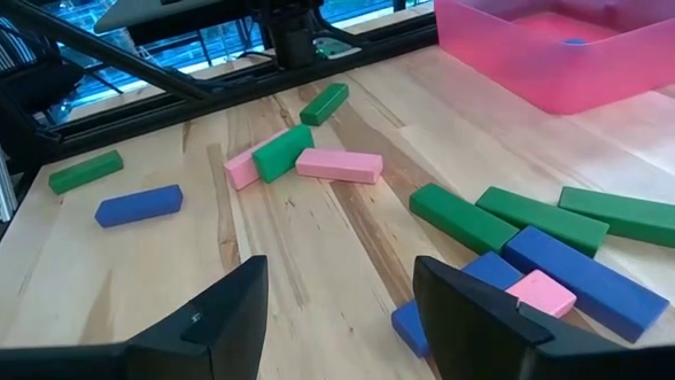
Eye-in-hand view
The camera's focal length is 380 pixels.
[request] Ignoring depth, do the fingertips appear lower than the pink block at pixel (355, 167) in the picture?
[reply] Yes.
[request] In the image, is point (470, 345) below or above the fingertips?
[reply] In the image, point (470, 345) is below the fingertips.
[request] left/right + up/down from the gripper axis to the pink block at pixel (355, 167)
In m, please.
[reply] To line the gripper up with the pink block at pixel (355, 167) in its own frame, it should move 0.022 metres to the right and 0.024 metres down.
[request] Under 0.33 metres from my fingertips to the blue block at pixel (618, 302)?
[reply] yes
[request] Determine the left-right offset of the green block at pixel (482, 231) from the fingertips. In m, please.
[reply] The lateral move that lines the hand up with the green block at pixel (482, 231) is 0.095 metres to the right.
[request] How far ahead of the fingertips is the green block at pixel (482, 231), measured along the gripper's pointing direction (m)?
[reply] Counting only the direction the gripper points, the green block at pixel (482, 231) is ahead of the jaw tips by 0.123 metres.
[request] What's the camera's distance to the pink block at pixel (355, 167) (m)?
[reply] The pink block at pixel (355, 167) has a depth from the camera of 0.316 metres.
